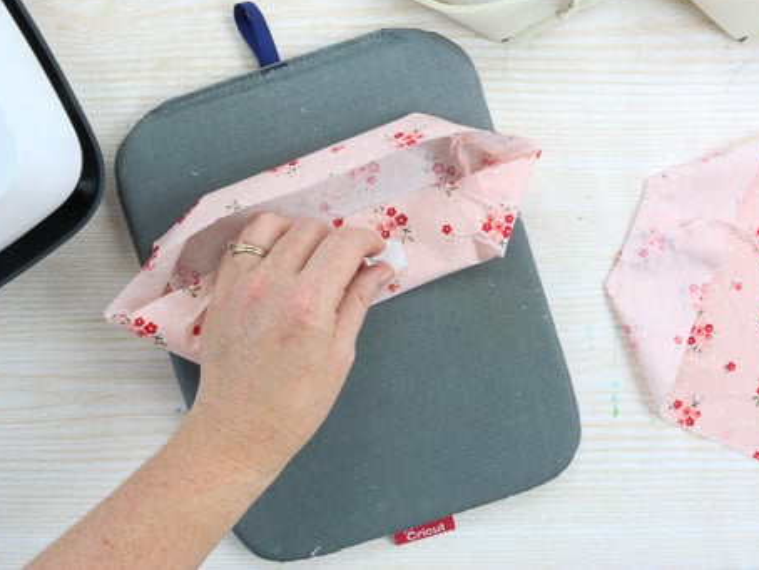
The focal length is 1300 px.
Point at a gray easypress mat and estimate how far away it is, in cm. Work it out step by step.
Pixel: (417, 346)
Edges: (271, 71), (467, 507)
Apparent size = sqrt((467 - 271)**2 + (507 - 71)**2) = 478 px
Actual size ~ 25.6 cm
Distance from the camera = focal length * actual size / apparent size = 1300 * 25.6 / 478 = 69.6 cm
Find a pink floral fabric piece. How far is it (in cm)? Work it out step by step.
Pixel: (340, 191)
Edges: (106, 311), (537, 154)
Apparent size = sqrt((537 - 106)**2 + (311 - 154)**2) = 459 px
Actual size ~ 23.3 cm
Distance from the camera = focal length * actual size / apparent size = 1300 * 23.3 / 459 = 66.0 cm
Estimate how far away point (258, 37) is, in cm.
69.8
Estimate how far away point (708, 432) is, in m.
0.704
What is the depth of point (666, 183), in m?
0.709
